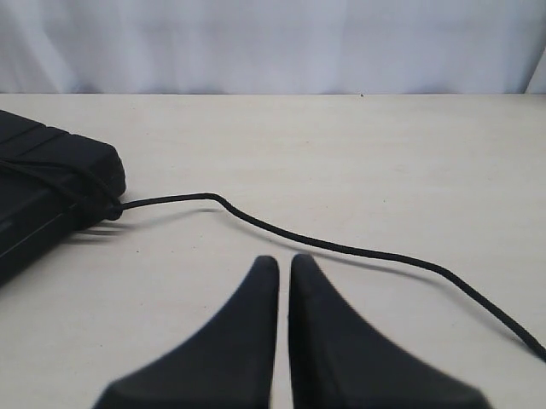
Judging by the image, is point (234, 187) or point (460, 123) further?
point (460, 123)

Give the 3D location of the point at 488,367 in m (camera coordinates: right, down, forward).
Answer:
(0.157, 0.131, 0.308)

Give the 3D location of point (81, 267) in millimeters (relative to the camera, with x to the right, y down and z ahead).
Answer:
(-175, 73, 389)

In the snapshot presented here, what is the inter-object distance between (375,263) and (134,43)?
1.731 feet

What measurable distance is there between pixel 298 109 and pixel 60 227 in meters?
0.400

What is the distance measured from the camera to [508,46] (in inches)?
26.36

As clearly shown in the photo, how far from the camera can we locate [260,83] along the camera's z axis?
28.06 inches

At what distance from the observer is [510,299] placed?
1.180 ft

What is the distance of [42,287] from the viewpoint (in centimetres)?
36.9

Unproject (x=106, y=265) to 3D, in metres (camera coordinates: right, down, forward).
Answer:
(-0.153, 0.072, 0.391)

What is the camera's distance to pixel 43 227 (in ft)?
1.241

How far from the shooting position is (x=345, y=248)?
39.4cm

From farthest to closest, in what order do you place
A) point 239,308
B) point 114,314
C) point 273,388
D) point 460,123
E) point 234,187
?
point 460,123 → point 234,187 → point 114,314 → point 273,388 → point 239,308

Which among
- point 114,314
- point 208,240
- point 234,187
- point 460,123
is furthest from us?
point 460,123

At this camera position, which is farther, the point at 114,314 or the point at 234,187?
the point at 234,187

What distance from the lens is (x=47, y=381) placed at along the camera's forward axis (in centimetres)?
30.0

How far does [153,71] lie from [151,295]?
46.1 centimetres

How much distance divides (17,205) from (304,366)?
35.6 centimetres

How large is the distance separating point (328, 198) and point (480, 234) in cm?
15.7

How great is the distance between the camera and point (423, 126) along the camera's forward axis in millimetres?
624

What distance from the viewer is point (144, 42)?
0.681m

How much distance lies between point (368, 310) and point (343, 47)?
462mm

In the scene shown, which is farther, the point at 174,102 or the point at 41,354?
the point at 174,102
